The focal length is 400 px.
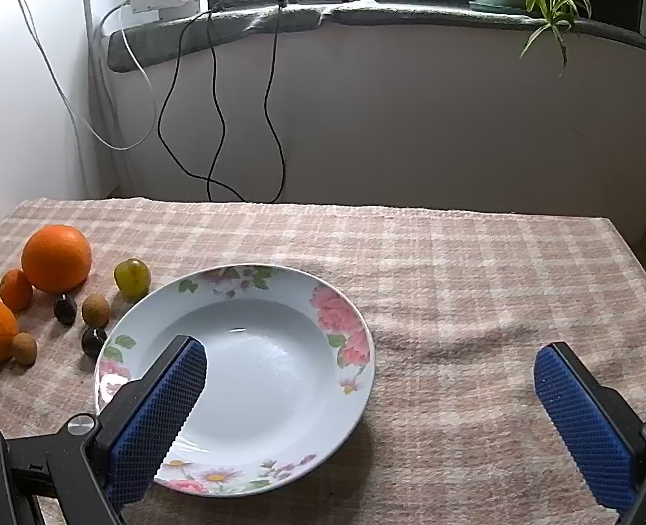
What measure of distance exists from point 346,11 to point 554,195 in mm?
512

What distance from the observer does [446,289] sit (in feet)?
1.03

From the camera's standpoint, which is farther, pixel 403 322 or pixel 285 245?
pixel 285 245

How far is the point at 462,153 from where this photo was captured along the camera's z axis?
0.65 metres

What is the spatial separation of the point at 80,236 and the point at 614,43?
0.82 m

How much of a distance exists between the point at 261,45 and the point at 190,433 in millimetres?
567

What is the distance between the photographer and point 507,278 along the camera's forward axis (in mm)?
317

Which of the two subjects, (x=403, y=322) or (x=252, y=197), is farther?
(x=252, y=197)

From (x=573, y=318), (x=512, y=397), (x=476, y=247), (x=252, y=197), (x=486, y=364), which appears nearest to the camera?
(x=512, y=397)

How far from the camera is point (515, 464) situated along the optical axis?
0.19 metres

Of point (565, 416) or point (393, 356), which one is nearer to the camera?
point (565, 416)

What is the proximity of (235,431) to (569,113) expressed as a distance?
0.69 m

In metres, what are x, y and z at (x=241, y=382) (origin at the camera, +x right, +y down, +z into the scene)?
(-0.055, 0.080, 0.252)

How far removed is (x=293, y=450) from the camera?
0.19 metres

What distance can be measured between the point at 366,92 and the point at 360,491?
57.7 cm

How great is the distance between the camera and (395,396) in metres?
0.24

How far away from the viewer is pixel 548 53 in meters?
0.51

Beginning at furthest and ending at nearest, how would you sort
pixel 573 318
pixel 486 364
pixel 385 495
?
pixel 573 318 → pixel 486 364 → pixel 385 495

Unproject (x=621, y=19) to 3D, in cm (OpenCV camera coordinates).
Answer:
(110.1, -90.0, 96.4)

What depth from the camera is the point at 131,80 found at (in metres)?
0.63

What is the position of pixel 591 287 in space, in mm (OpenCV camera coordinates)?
(236, 27, 294)

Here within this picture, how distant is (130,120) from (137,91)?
0.219 feet

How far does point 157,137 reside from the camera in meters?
0.69
